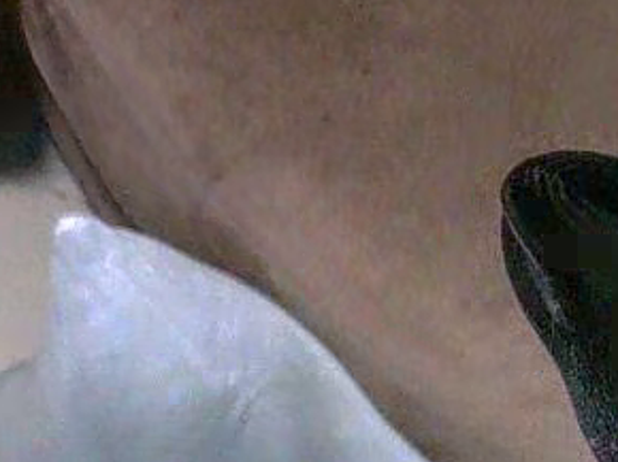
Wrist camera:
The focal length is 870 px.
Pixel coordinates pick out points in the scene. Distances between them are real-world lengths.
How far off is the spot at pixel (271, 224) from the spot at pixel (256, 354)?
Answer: Roughly 58mm.
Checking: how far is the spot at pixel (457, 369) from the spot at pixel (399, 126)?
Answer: Roughly 107mm.
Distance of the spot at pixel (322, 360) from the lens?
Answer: Roughly 396mm.
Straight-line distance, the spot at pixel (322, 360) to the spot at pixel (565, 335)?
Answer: Roughly 299mm.
